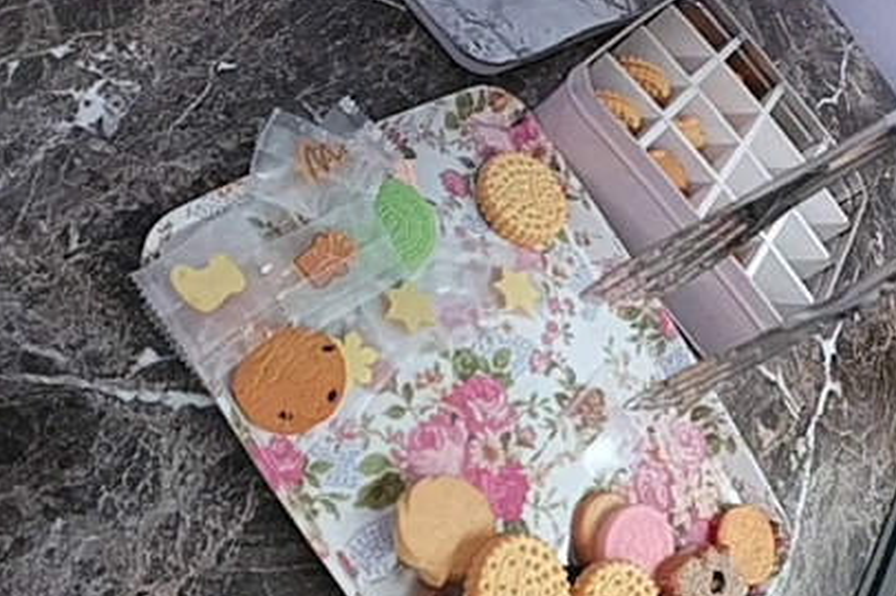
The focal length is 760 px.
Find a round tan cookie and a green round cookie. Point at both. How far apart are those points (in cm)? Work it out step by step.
Round tan cookie: pixel (444, 526), depth ≈ 27.9 cm
Green round cookie: pixel (404, 217), depth ≈ 32.1 cm
Offset in the image plane ≈ 12.4 cm
Depth offset = 32.1 − 27.9 = 4.2 cm
Straight-line distance = √(offset in the image plane² + depth offset²) = √(12.4² + 4.2²) = 13.1 cm
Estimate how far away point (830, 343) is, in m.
0.460
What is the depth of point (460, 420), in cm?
31.3
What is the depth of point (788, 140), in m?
0.417
